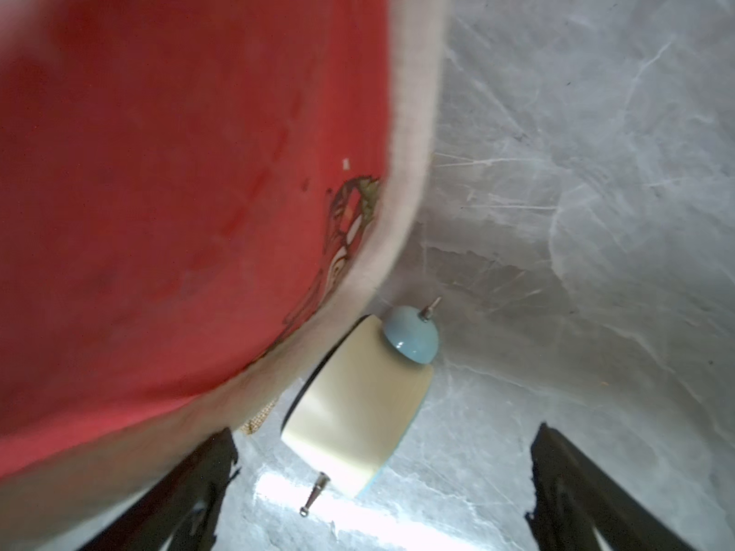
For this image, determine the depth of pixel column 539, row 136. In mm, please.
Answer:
250
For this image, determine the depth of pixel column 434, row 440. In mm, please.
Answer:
216
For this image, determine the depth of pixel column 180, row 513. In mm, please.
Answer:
75
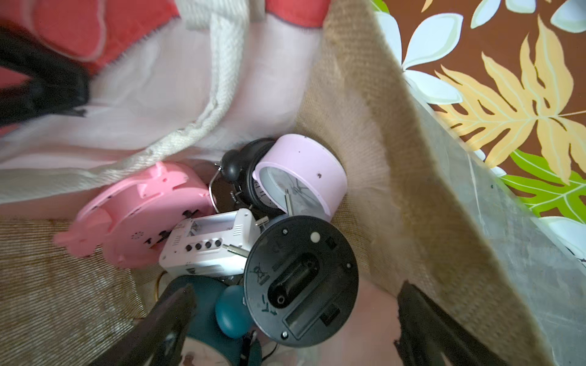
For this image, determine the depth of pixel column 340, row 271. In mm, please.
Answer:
154
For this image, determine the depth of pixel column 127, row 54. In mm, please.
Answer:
88
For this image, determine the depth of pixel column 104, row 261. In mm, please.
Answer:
187
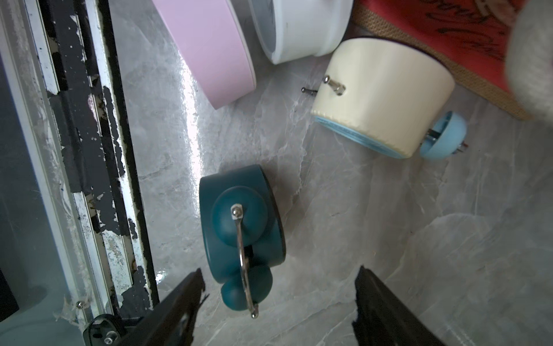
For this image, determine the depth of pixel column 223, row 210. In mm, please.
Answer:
117
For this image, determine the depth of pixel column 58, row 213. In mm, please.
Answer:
202
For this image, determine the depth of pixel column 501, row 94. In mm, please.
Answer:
191
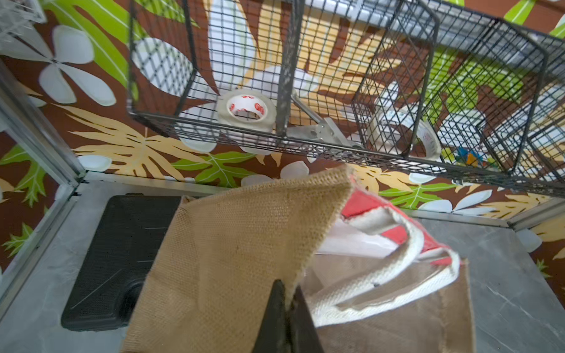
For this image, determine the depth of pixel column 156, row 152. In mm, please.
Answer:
442
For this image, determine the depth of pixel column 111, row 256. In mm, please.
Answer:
324
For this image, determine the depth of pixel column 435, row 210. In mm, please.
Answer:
618
